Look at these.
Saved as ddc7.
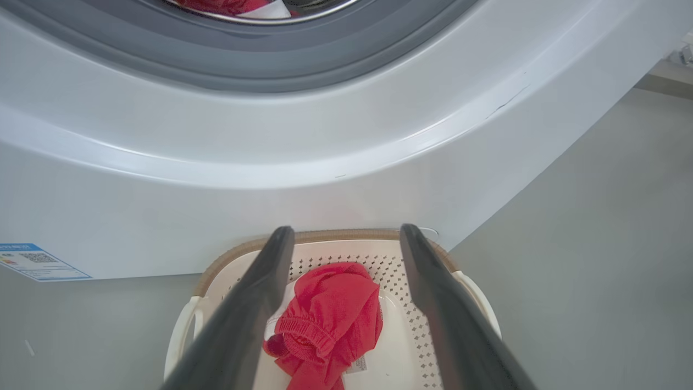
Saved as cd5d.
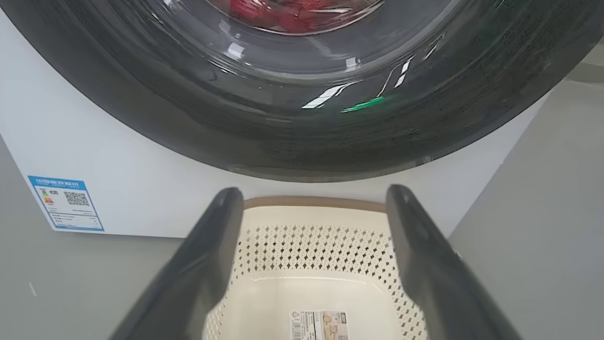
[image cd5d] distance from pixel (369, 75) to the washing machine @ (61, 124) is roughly 31.6 cm
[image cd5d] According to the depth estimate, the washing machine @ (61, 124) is 37.3 cm from the camera.
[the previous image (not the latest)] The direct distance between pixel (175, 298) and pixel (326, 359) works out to 21.2 cm.
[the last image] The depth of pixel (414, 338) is 45.5 cm.
